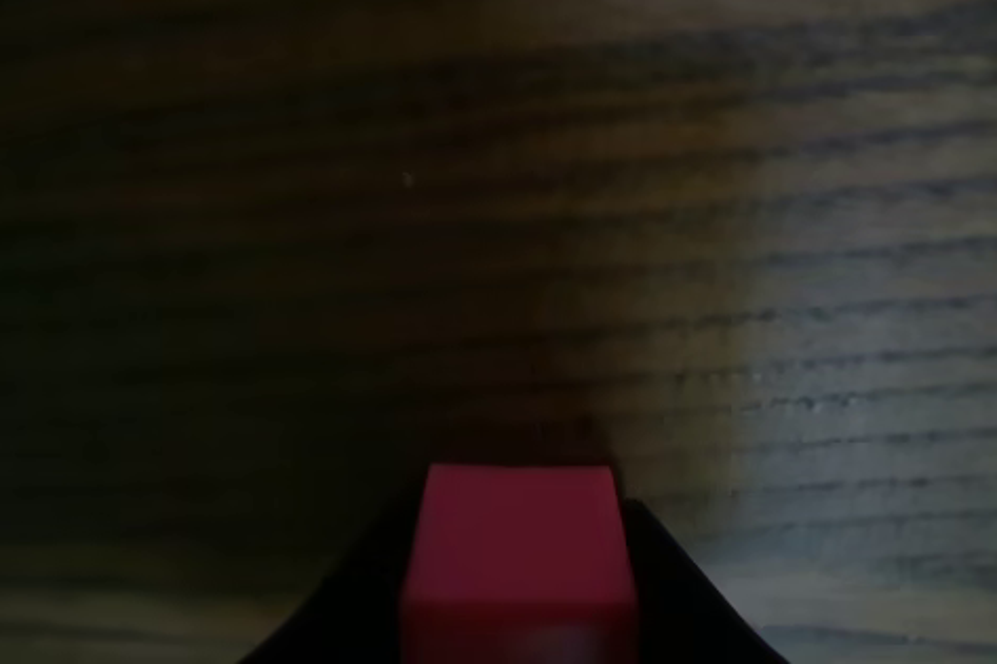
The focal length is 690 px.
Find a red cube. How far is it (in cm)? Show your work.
Position in the image: (517, 587)
Edges: (409, 564), (627, 564)
Size in pixels = 627 - 409 = 218 px
Actual size ≈ 2.4 cm
Depth = focal length · actual size / size in pixels = 690 · 2.4 / 218 = 7.6 cm
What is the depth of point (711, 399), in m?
0.098
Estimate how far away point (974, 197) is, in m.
0.090
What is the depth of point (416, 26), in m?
0.082
